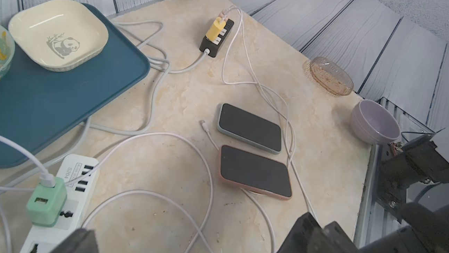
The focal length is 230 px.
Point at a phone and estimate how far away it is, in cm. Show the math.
Pixel: (248, 171)
Endpoints: (219, 162), (289, 183)
Apparent size = √((289 - 219)² + (183 - 162)²) = 73 px
Real size ≈ 14.0 cm
Depth = focal length · real size / apparent size = 230 · 14.0 / 73 = 44.1 cm
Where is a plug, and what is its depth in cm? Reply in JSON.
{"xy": [43, 206], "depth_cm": 25.1}
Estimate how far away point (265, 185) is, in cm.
42.0
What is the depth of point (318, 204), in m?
0.45
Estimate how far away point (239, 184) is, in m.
0.41
